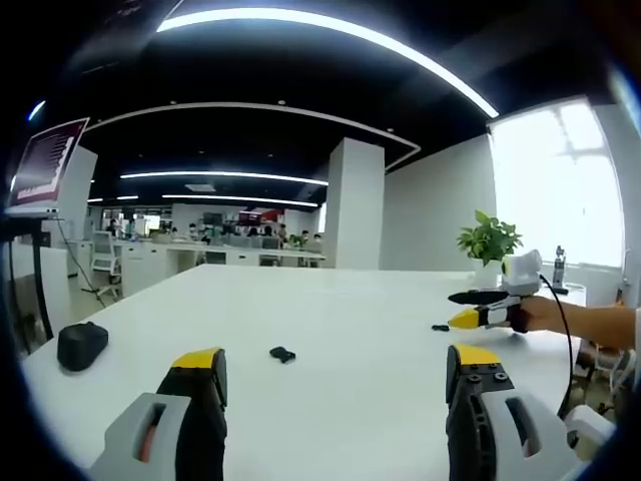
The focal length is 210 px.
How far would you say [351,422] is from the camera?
134 millimetres

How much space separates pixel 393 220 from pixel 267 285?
3567mm

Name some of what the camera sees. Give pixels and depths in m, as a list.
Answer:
- white table (351, 321): 0.391 m

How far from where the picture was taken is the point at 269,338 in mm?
289

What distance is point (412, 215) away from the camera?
10.949ft

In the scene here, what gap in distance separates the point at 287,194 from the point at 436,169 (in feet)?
12.218

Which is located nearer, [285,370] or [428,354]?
[285,370]

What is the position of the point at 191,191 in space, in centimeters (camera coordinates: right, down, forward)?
(-379.5, -167.7, 478.5)

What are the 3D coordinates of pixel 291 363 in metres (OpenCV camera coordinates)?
(-0.045, 0.132, 0.227)

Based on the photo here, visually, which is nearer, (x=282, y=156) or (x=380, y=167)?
(x=380, y=167)

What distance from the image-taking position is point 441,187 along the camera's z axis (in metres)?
2.681

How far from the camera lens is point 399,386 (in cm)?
18.5

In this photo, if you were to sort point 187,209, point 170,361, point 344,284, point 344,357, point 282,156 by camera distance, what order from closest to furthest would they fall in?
point 170,361, point 344,357, point 344,284, point 282,156, point 187,209

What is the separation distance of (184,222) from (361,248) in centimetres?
479.9

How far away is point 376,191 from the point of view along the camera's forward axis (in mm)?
3095

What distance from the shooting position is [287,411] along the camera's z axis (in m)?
0.143

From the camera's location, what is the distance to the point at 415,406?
0.487 ft

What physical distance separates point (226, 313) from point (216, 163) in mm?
4861
